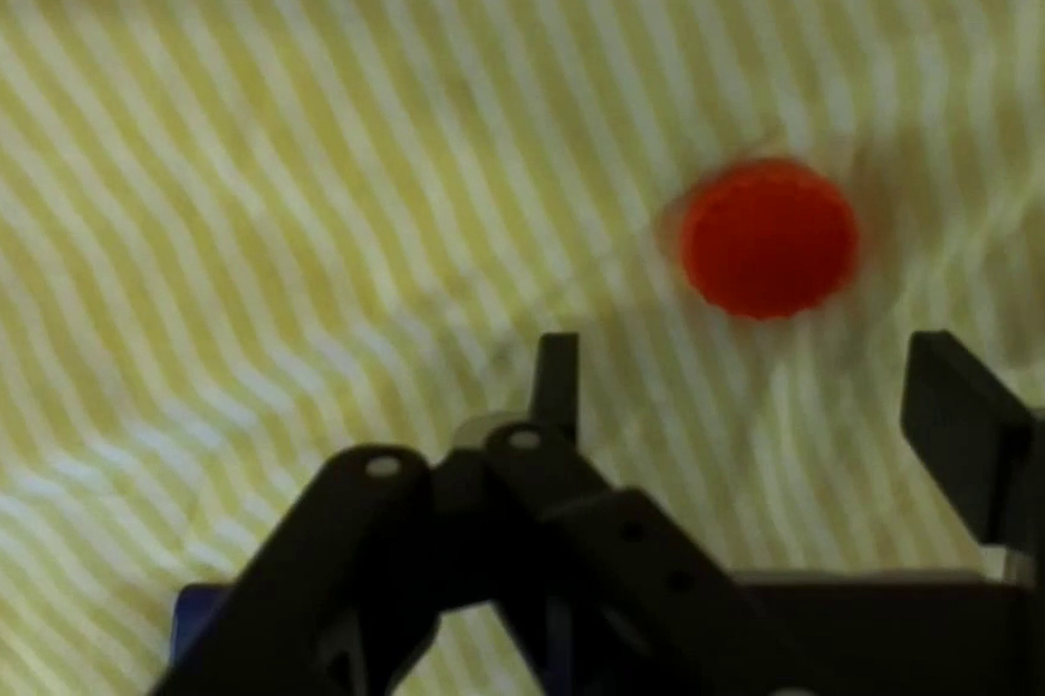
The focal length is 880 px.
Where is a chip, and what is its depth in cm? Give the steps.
Position in the image: (769, 241)
Endpoints: (679, 271), (852, 205)
Size in pixels = sqrt((852 - 679)^2 + (271 - 205)^2) = 185 px
Physical size ≈ 3.3 cm
Distance from the camera = focal length * physical size / size in pixels = 880 * 3.3 / 185 = 15.7 cm
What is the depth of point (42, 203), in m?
0.161
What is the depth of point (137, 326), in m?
0.169
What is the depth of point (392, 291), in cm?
16.8
